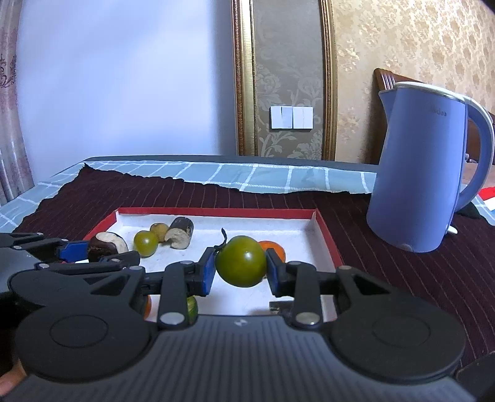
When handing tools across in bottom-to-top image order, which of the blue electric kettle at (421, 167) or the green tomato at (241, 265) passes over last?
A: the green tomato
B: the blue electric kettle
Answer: B: the blue electric kettle
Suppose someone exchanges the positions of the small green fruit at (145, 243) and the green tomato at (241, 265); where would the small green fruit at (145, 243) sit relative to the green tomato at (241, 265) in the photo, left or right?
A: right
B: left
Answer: A: right
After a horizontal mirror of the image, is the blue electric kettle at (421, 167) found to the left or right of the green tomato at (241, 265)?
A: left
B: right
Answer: A: left
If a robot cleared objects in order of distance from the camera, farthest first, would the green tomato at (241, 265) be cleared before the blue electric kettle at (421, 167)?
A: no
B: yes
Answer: A: no
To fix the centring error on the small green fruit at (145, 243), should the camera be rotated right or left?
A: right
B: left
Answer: B: left
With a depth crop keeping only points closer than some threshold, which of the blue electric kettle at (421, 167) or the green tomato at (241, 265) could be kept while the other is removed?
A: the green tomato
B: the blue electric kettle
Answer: A: the green tomato
